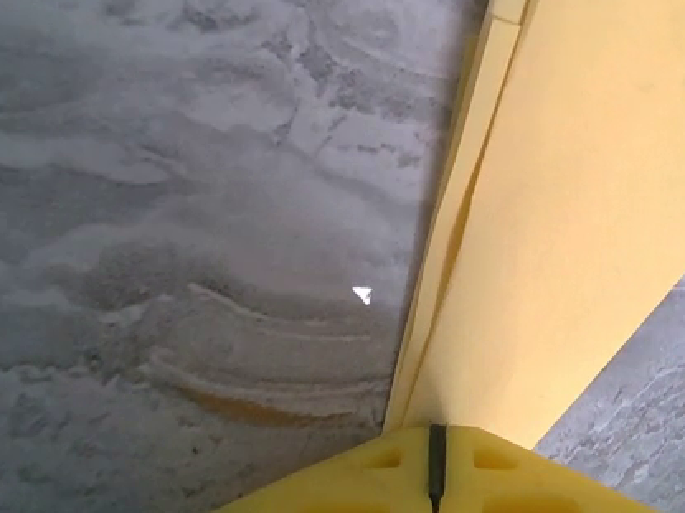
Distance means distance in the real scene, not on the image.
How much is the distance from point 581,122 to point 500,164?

1.6 cm

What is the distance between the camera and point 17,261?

6.0 cm

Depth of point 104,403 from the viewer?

6.9 cm

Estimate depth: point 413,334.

8.5 cm

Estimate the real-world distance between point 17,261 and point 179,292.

1.5 cm

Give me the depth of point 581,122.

8.7 cm

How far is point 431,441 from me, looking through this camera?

8.4 cm

